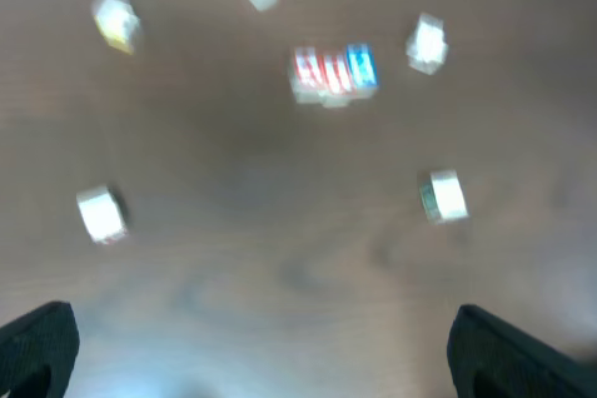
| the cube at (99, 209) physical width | 0.033m |
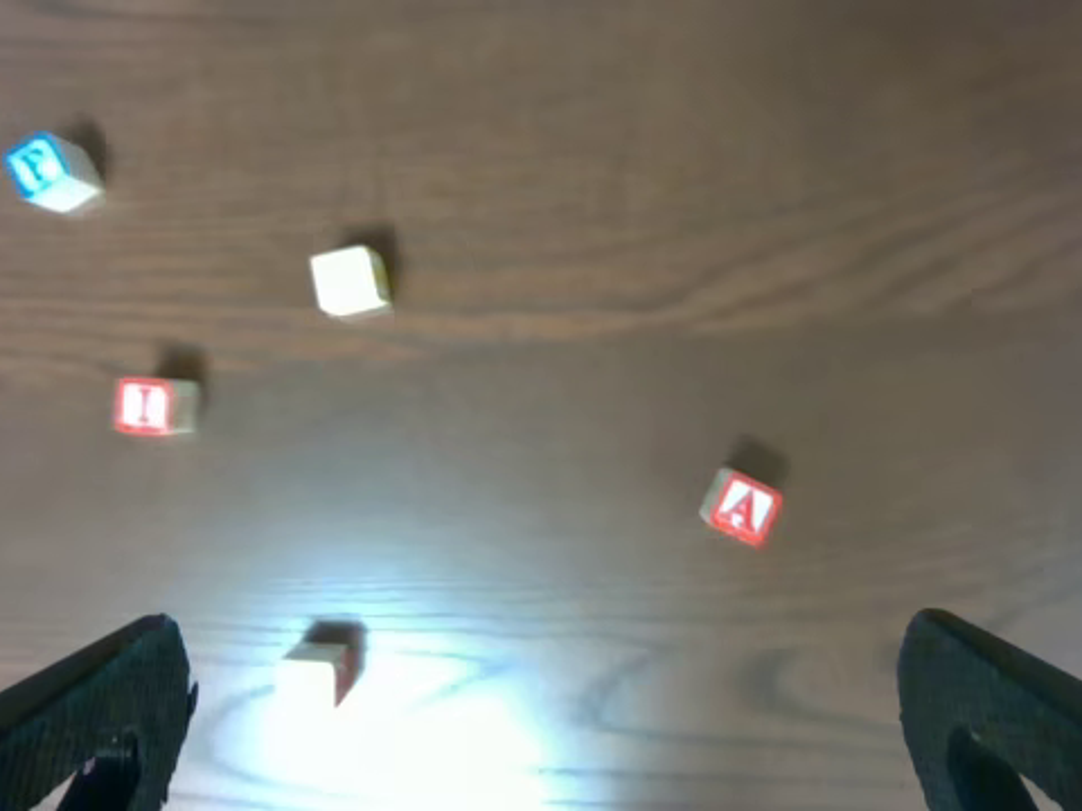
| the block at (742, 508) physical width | 0.035m |
